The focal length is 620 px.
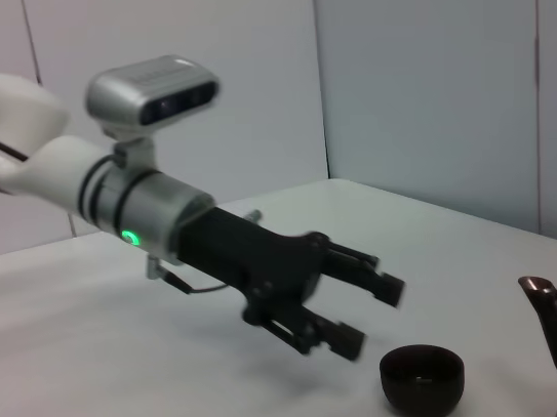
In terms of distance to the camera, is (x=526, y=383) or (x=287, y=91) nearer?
(x=526, y=383)

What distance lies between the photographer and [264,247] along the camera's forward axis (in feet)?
1.326

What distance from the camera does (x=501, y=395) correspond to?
0.394m

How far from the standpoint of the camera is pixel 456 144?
2.482ft

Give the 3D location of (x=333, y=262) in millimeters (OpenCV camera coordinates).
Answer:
(38, 38, 429)

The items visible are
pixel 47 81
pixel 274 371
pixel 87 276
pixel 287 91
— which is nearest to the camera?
pixel 274 371

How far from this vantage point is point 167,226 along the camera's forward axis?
41.0 cm

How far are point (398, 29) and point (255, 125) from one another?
262 millimetres

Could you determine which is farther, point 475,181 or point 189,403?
point 475,181

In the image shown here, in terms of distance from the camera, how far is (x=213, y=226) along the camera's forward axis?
41.5cm

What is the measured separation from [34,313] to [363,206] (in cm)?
43.2

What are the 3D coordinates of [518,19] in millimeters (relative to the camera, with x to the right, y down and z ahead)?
(244, -192, 632)

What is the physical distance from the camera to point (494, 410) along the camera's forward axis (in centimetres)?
38.0

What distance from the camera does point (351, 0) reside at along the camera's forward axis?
87.3 centimetres

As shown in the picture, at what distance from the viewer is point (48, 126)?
47.0 centimetres

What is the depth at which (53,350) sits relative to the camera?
0.526 m

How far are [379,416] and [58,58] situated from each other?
626 millimetres

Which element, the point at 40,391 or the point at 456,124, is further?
the point at 456,124

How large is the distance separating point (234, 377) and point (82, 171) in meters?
0.181

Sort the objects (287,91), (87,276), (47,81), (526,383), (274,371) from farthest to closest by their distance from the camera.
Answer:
(287,91) > (47,81) > (87,276) > (274,371) > (526,383)

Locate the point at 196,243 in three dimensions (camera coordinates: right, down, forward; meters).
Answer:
(-0.054, 0.023, 0.411)

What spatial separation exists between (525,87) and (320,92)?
15.70 inches

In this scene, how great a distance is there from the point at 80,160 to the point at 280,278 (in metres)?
0.167
